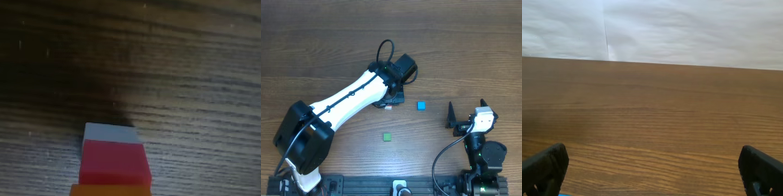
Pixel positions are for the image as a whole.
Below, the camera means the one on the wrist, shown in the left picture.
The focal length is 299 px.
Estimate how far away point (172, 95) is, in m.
0.149
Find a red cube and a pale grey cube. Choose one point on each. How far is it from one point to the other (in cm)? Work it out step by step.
Red cube: at (115, 166), depth ≈ 10.5 cm
Pale grey cube: at (112, 133), depth ≈ 14.5 cm
Offset across the image ≈ 1.0 cm
Depth offset = 14.5 − 10.5 = 4.0 cm
Straight-line distance = √(offset across the image² + depth offset²) = √(1.0² + 4.0²) = 4.1 cm
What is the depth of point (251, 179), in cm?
16.6
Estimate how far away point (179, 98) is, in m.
0.150
